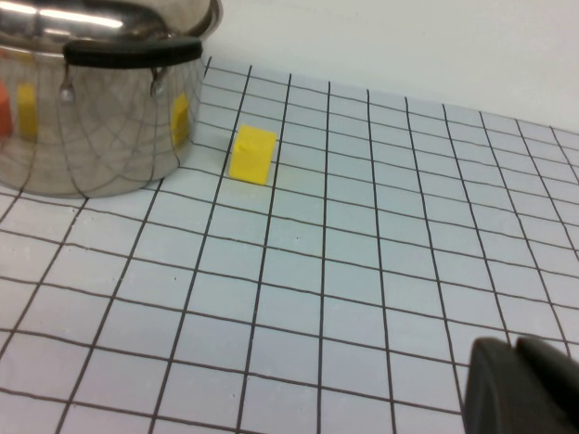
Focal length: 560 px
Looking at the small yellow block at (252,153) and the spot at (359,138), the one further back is the spot at (359,138).
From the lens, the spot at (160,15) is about 0.462 metres away.
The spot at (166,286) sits 0.457 metres from the camera.
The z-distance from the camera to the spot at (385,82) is 0.810 metres.
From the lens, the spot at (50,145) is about 0.461 metres away.
